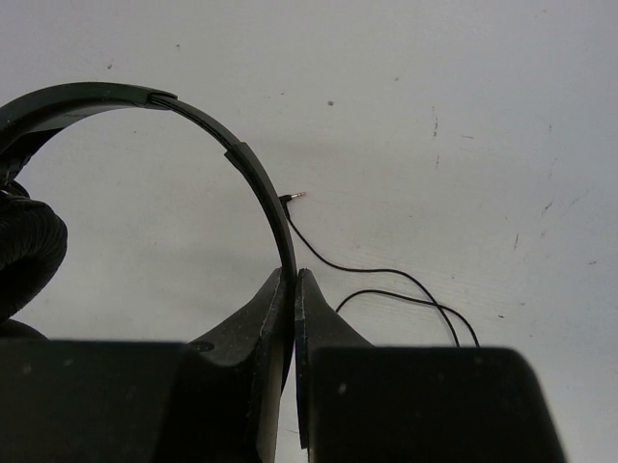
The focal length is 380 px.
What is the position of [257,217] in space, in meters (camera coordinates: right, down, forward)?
(-0.053, -0.020, 0.388)

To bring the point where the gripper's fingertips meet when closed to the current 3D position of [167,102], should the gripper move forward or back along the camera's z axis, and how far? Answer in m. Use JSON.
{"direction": "back", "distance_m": 0.031}

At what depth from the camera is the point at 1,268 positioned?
141mm

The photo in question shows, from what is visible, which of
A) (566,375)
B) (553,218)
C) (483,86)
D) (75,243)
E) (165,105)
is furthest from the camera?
(75,243)

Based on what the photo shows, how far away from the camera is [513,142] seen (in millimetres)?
361

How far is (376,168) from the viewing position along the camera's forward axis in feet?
1.241

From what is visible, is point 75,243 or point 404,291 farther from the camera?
point 75,243

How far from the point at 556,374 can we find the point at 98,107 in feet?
1.215

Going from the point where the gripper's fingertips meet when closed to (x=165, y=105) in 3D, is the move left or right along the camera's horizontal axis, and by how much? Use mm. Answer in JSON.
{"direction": "left", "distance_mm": 39}

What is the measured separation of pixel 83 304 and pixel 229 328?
388 millimetres

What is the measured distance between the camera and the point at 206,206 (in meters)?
0.401

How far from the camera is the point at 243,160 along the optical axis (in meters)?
0.122

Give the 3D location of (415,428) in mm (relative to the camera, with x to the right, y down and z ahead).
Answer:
(8, 15, 30)

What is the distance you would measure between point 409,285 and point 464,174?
0.396 ft

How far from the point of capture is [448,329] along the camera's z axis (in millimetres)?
335

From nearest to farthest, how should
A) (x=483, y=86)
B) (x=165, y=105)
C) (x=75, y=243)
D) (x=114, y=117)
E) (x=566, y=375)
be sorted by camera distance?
(x=165, y=105)
(x=566, y=375)
(x=483, y=86)
(x=75, y=243)
(x=114, y=117)

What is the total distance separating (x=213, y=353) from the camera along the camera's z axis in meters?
0.069

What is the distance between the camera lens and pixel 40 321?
0.405 metres

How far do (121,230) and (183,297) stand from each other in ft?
0.358

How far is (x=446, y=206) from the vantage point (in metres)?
0.358

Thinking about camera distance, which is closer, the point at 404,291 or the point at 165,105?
the point at 165,105

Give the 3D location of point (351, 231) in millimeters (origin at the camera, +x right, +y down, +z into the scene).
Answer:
(41, -5, 368)

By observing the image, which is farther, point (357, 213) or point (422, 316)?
point (357, 213)

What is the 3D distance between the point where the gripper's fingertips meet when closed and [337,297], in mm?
214

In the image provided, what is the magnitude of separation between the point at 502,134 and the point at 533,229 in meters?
0.097

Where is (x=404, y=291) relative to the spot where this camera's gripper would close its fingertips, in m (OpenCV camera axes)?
(0.094, 0.034, 0.199)

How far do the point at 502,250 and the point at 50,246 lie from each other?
338 mm
